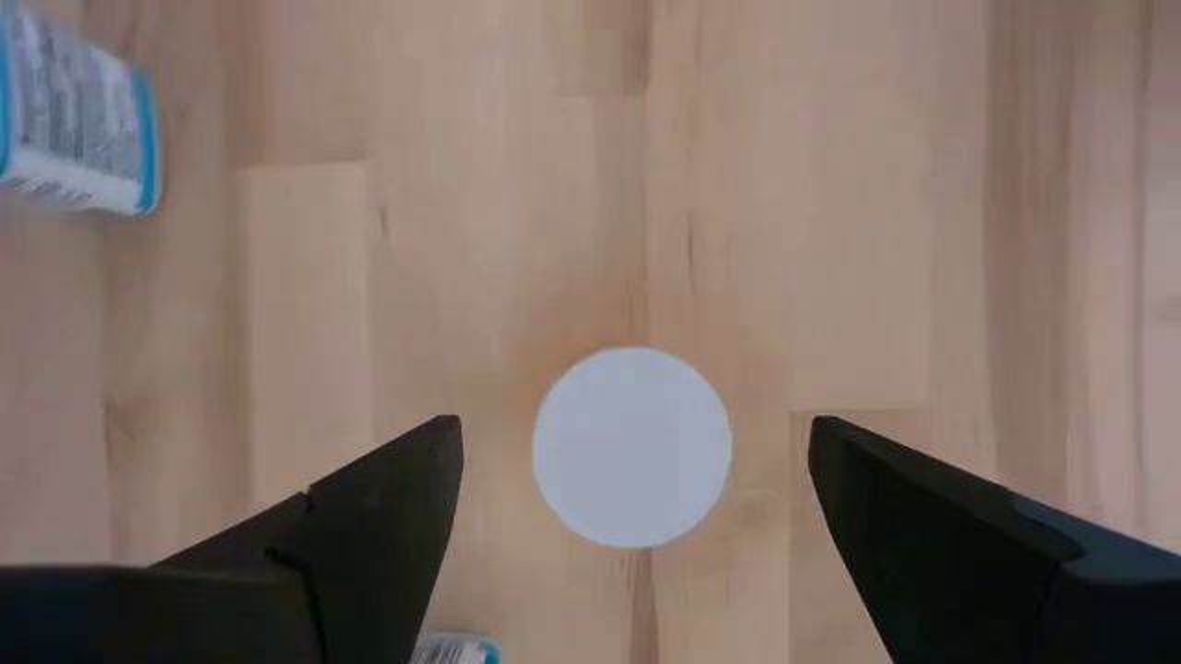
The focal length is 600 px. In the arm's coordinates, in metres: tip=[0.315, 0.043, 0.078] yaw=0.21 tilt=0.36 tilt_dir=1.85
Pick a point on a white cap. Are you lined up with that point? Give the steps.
White cap: at (633, 425)
Going straight down, the gripper lands at: (634, 417)
Gap right in the image ≈ 0.000 m
Gap up in the image ≈ -0.001 m
Image right, in the arm's axes = (cos(yaw), sin(yaw)) = (cos(0.21), sin(0.21)) = (0.978, 0.208)
Image up, in the arm's axes = (-sin(yaw), cos(yaw)) = (-0.208, 0.978)
Move = gap right · image right + gap up · image up = 0.000 · (0.978, 0.208) + (-0.001) · (-0.208, 0.978) = (0.000, -0.001) m
New position = tip + move = (0.315, 0.043) + (0.000, -0.001) = (0.315, 0.042) m
Length of the move = √(0.000² + (-0.001)²) = 0.001 m
Lined up (within 0.02 m)? 0.001 < 0.02, so yes
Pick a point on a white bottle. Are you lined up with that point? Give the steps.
White bottle: at (80, 117)
Going straight down, the gripper lands at: (634, 417)
Gap right in the image ≈ -0.153 m
Gap up in the image ≈ 0.079 m
Image right, in the arm's axes = (cos(yaw), sin(yaw)) = (cos(0.21), sin(0.21)) = (0.978, 0.208)
Image up, in the arm's axes = (-sin(yaw), cos(yaw)) = (-0.208, 0.978)
Move = gap right · image right + gap up · image up = -0.153 · (0.978, 0.208) + 0.079 · (-0.208, 0.978) = (-0.166, 0.045) m
New position = tip + move = (0.315, 0.043) + (-0.166, 0.045) = (0.149, 0.088) m
Length of the move = √((-0.166)² + 0.045²) = 0.172 m
Lined up (within 0.02 m)? 0.172 ≥ 0.02, so no
